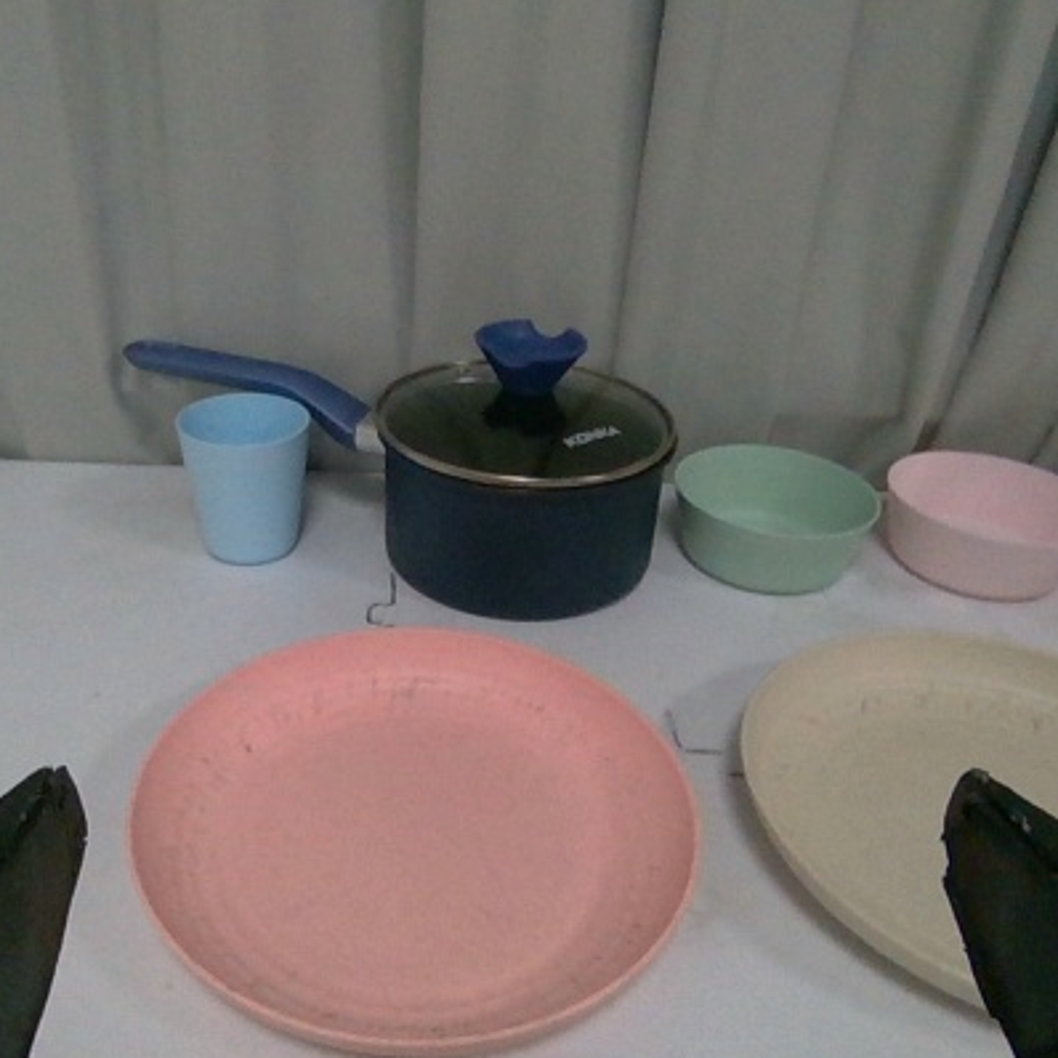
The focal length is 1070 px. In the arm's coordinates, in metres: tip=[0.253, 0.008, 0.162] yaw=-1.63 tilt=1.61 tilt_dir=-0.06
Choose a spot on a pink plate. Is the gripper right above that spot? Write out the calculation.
Pink plate: at (418, 833)
Spot straight below the gripper: below the image
Offset right in the image ≈ 0.011 m
Offset up in the image ≈ 0.258 m
Image right, in the arm's axes = (cos(yaw), sin(yaw)) = (cos(-1.63), sin(-1.63)) = (-0.059, -0.998)
Image up, in the arm's axes = (-sin(yaw), cos(yaw)) = (0.998, -0.059)
Move = offset right * image right + offset up * image up = 0.011 * (-0.059, -0.998) + 0.258 * (0.998, -0.059) = (0.257, -0.026) m
Goal = tip + move = (0.253, 0.008) + (0.257, -0.026) = (0.510, -0.018) m
Distance to move = sqrt(0.257^2 + (-0.026)^2) = 0.258 m
Lined up (within 0.02 m)? 0.258 >= 0.02, so no
